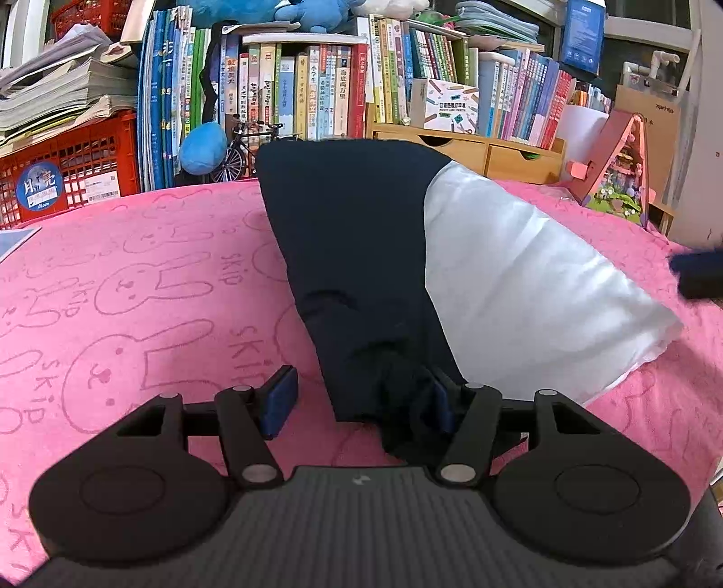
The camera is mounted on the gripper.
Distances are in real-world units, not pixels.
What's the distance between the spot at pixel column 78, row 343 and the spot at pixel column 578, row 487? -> ~25.4 centimetres
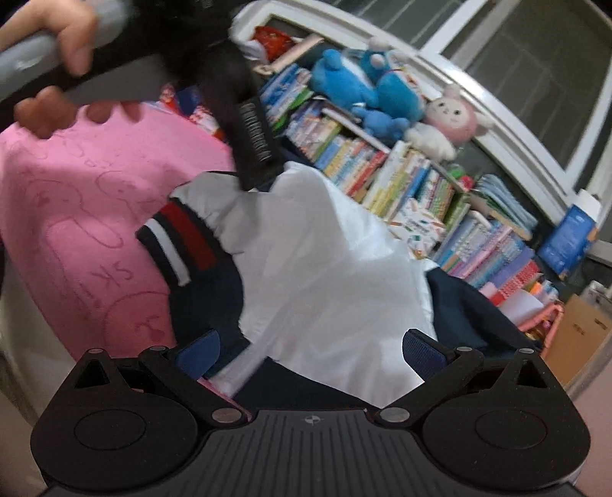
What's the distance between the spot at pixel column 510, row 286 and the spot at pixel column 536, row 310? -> ~11.6 centimetres
